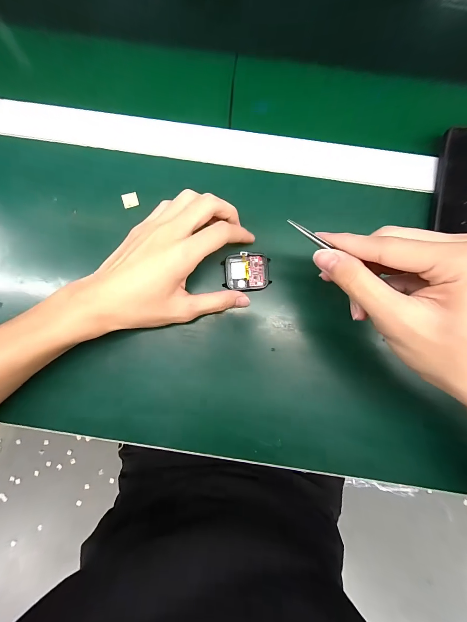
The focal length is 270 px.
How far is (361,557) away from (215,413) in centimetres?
117.8

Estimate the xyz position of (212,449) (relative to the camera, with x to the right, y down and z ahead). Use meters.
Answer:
(-0.027, 0.159, 0.323)

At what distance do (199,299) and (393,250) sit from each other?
0.504ft

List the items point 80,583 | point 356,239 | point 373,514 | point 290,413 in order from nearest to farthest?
1. point 356,239
2. point 80,583
3. point 290,413
4. point 373,514

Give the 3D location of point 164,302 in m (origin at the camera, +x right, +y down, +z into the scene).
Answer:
(-0.060, -0.009, 0.230)

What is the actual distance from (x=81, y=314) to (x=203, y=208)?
0.139m

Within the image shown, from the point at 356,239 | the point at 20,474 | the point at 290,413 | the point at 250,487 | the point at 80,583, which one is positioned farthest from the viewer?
the point at 20,474

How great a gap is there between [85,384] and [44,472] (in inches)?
40.11

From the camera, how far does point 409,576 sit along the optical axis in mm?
1019

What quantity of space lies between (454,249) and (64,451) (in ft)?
3.984

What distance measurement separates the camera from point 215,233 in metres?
0.230

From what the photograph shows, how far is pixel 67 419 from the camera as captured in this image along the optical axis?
264 millimetres

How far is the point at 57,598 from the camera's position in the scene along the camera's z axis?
0.213 meters

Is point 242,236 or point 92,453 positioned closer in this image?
point 242,236

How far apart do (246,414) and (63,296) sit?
0.243m

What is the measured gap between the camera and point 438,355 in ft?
0.569

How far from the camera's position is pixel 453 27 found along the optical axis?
0.727m

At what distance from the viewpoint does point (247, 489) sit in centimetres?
38.7

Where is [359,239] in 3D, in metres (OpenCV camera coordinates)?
(0.086, -0.050, 0.191)

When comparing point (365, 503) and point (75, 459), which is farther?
point (365, 503)

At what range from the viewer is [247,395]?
0.345 m

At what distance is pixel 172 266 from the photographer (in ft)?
0.713
